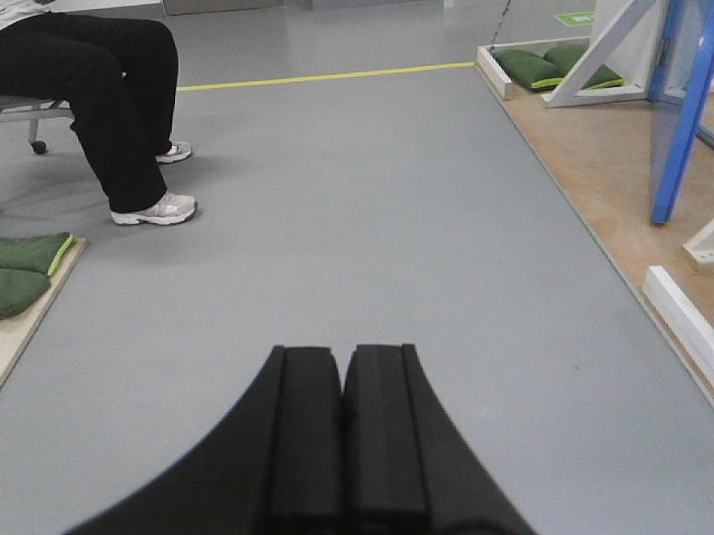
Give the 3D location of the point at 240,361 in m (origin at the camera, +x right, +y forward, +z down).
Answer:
(-0.244, 1.318, 0.284)

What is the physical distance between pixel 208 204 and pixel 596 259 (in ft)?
4.119

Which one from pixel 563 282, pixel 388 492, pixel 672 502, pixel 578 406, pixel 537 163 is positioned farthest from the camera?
pixel 537 163

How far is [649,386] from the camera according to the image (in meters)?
1.168

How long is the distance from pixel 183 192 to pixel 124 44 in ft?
1.768

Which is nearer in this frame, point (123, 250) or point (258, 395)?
point (258, 395)

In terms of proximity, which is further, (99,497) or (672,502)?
(99,497)

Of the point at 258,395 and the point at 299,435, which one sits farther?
the point at 258,395

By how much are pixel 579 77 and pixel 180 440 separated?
2008 millimetres

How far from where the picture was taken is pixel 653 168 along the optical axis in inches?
72.45

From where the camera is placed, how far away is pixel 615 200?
5.650 feet

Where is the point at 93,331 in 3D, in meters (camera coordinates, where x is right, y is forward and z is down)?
(-0.650, 1.450, 0.232)

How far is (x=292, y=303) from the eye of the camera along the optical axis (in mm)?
1475

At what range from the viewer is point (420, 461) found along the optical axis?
0.358ft

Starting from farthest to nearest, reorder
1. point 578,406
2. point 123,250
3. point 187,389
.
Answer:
1. point 123,250
2. point 187,389
3. point 578,406

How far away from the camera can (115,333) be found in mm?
1434

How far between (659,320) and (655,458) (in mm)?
381

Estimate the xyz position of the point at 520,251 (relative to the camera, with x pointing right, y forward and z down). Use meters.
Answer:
(0.507, 1.582, 0.025)

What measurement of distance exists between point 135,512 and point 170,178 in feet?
7.084

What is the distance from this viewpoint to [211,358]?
133.3 centimetres

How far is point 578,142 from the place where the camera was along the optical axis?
205.0cm

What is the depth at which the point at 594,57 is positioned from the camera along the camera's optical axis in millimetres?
2191

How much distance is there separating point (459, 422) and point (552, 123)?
147.8 centimetres
